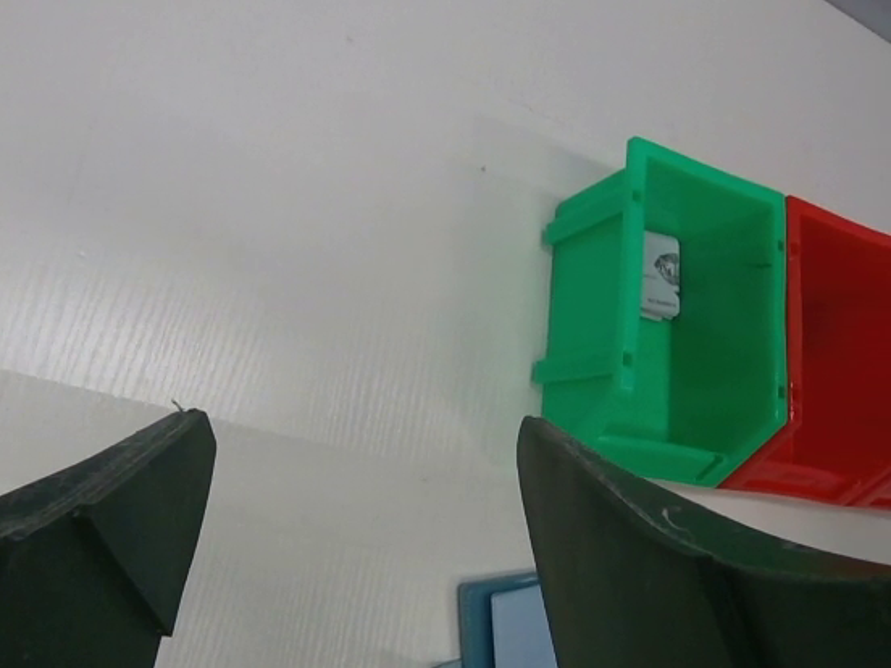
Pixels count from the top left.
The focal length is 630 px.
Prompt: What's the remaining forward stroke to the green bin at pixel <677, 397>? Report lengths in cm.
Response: 16.0

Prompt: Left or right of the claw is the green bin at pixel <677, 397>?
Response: right

